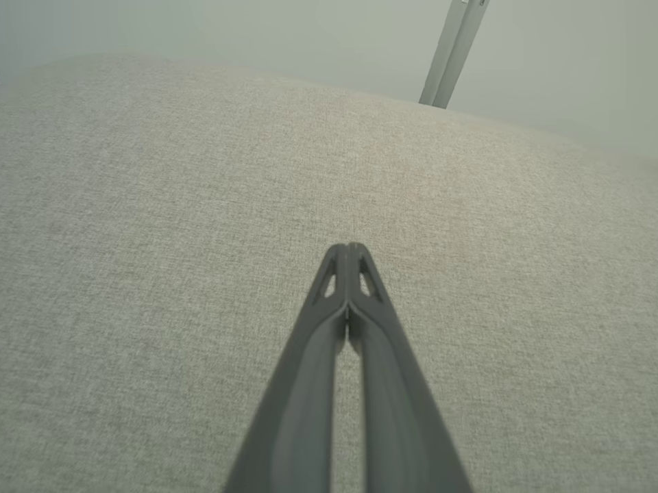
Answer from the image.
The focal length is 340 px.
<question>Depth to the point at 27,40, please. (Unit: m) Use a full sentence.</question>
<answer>The z-distance from the camera to the point at 27,40 is 0.648 meters.</answer>
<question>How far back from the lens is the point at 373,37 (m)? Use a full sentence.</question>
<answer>The point at 373,37 sits 0.641 meters from the camera.</answer>
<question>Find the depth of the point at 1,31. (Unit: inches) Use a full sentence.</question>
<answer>The camera sees the point at 1,31 at a depth of 24.9 inches.</answer>
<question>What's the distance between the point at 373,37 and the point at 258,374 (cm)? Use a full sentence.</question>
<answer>From the point at 373,37 to the point at 258,374 it is 68.8 centimeters.</answer>
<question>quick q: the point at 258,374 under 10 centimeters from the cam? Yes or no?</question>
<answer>No</answer>
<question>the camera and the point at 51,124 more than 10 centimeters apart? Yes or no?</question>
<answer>Yes</answer>
